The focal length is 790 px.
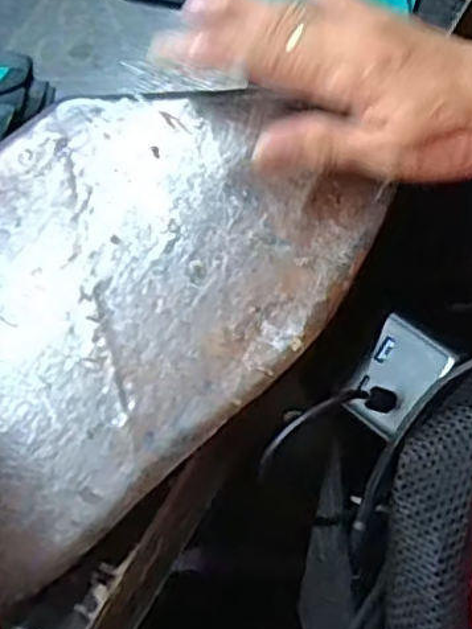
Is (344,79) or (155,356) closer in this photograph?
(344,79)

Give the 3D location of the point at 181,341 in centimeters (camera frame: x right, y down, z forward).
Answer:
(-2.3, 1.0, 35.4)

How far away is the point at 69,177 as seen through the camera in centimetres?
38.2

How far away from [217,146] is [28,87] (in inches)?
4.49

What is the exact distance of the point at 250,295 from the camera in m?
0.353

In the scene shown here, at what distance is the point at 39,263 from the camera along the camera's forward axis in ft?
1.222

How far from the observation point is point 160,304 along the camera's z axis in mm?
359

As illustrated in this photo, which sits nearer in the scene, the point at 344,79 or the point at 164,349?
the point at 344,79

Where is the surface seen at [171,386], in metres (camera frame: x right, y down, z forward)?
(-0.026, 0.029, 0.349)

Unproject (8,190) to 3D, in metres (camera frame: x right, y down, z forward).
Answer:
(-0.107, -0.060, 0.385)

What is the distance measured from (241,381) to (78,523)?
83mm

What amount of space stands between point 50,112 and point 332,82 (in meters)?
0.152

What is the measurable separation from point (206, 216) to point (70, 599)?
166 mm

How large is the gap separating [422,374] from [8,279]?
0.191m

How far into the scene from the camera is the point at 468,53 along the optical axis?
325 mm

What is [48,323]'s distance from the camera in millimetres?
365

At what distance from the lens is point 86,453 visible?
0.347 meters

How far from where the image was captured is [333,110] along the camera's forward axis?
323 mm

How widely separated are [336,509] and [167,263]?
136mm

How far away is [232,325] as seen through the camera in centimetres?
35.2
